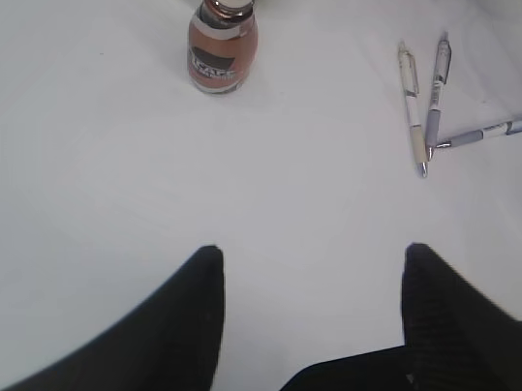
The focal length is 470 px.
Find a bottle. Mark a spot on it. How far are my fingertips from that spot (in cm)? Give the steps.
Where the fingertips would meet: pixel (314, 279), depth ≈ 12.0 cm
Bottle: pixel (222, 28), depth ≈ 34.7 cm
Forward = object depth - fingertip depth = 34.7 - 12.0 = 22.7 cm
Right of the fingertips ≈ -6.3 cm
Down from the fingertips ≈ -12.3 cm
Total distance = √(forward² + right² + down²) = √(22.7² + (-6.3)² + (-12.3)²) = 26.6 cm
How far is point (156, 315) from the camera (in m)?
0.09
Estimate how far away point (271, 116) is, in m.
0.47
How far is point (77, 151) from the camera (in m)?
0.42
